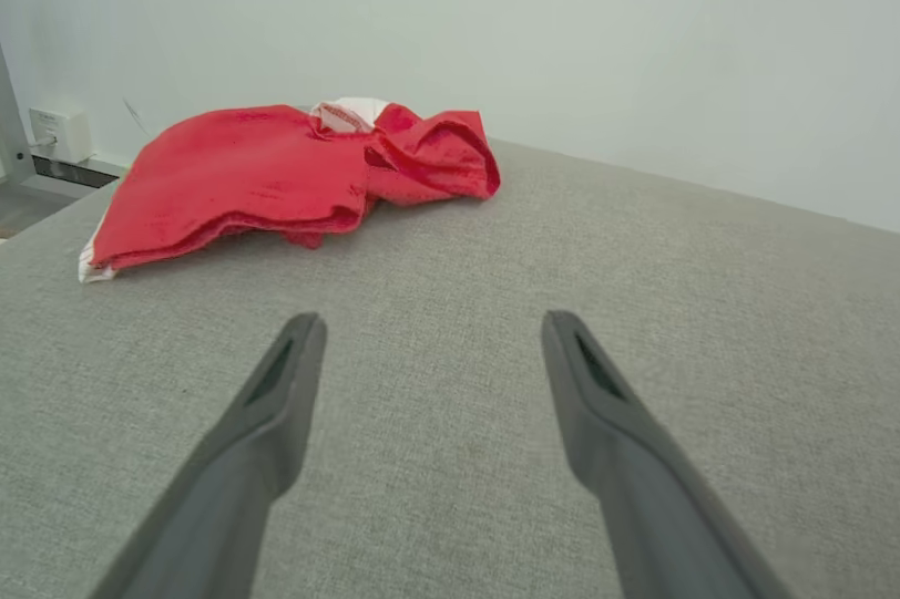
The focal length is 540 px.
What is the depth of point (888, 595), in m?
0.18
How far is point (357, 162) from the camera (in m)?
0.29
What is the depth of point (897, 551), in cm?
18.9
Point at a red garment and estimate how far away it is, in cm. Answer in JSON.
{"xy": [246, 168], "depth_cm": 27.4}
